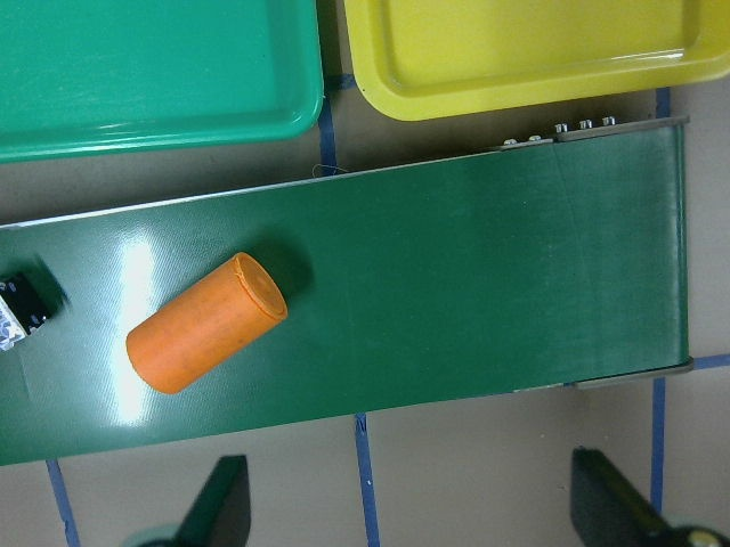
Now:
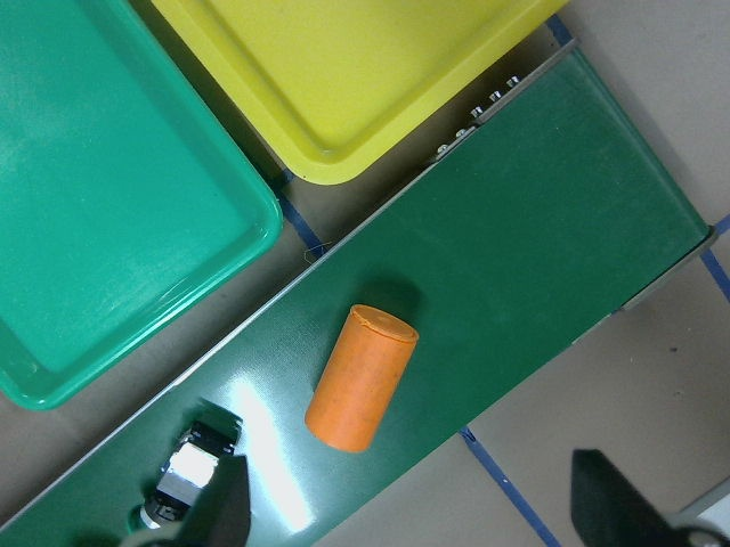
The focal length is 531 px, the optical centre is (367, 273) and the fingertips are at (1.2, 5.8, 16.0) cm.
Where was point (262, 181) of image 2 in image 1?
[320, 70]
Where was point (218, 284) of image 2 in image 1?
[209, 142]
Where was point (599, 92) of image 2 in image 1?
[676, 177]
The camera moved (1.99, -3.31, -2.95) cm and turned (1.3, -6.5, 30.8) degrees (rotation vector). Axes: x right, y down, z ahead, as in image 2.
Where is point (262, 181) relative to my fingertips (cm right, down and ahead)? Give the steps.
In image 1: (320, 70)
Lens distortion: small
With the camera's turn undone = (320, 70) rotated by (-1.3, 6.5, -30.8) degrees = (286, 122)
Disparity in y = 122 − 181 = -59 px
Pixels from centre = 122 − 273 = -151 px
Depth = (focal length × move down − pixels from centre × move ahead) / disparity = (531 × (-3.31) − (-151) × (-2.95)) / (-59) = (-1757.61 − 445.45) / (-59) = -2203.06 / (-59) = 37.3 cm
Right of the camera = (x − centre x) × depth / focal length = (262 − 367) × 37.3 / 531 = -7.4 cm
Down from the camera = (y − centre y) × depth / focal length = (181 − 273) × 37.3 / 531 = -6.5 cm
Offset = (right, down, depth) − fingertips = (-7.4, -6.5, 37.3) − (1.2, 5.8, 16.0) = (-8.6, -12.3, 21.3) cm
If I closed now, would that point be between the fingertips? no
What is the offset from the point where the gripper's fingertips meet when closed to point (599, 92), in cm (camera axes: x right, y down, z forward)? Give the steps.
In image 1: (676, 177)
Lens distortion: small
With the camera's turn undone = (676, 177) rotated by (-1.3, 6.5, -30.8) degrees = (658, 13)
Disparity in y = 13 − 92 = -79 px
Pixels from centre = 13 − 273 = -260 px
Depth = (focal length × move down − pixels from centre × move ahead) / disparity = (531 × (-3.31) − (-260) × (-2.95)) / (-79) = (-1757.61 − 767) / (-79) = -2524.61 / (-79) = 32.0 cm
Right of the camera = (x − centre x) × depth / focal length = (599 − 367) × 32.0 / 531 = 14.0 cm
Down from the camera = (y − centre y) × depth / focal length = (92 − 273) × 32.0 / 531 = -10.9 cm
Offset = (right, down, depth) − fingertips = (14.0, -10.9, 32.0) − (1.2, 5.8, 16.0) = (12.8, -16.7, 16.0) cm
If I closed now, would that point be between the fingertips? no
